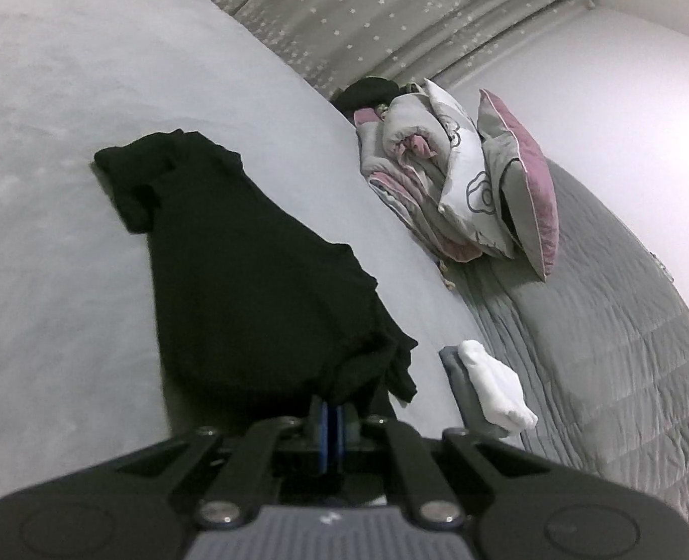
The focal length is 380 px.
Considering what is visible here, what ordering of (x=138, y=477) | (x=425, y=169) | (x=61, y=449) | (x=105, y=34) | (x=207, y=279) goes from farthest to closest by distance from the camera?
(x=425, y=169) → (x=105, y=34) → (x=207, y=279) → (x=61, y=449) → (x=138, y=477)

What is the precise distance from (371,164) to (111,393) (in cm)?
102.4

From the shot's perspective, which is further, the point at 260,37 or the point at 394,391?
the point at 260,37

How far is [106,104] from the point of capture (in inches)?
12.12

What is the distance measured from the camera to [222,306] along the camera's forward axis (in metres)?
0.290

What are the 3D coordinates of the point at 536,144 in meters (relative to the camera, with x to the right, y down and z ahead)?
(0.598, -0.433, 1.008)

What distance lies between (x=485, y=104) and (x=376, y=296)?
1.053 m

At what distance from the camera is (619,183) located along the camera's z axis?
4.007ft

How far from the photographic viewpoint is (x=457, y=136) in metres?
1.088

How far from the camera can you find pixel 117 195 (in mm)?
257

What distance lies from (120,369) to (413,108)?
125.8 cm

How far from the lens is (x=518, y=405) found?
1.994ft

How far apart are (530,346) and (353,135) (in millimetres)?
969

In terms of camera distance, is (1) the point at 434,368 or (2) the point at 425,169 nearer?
(1) the point at 434,368

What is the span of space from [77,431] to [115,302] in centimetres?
9.4

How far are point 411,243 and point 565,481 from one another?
99.4 cm

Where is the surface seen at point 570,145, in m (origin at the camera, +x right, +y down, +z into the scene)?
(1.091, -0.674, 1.491)

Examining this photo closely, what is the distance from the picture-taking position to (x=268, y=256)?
395 mm

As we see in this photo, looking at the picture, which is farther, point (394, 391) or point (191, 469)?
point (394, 391)

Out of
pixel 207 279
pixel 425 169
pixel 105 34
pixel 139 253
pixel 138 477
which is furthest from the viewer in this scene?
pixel 425 169

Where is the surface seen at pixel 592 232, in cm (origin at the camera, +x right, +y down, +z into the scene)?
(86.1, -18.3, 109.0)

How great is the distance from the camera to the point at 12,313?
14.6cm

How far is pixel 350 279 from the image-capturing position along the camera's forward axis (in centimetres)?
53.4
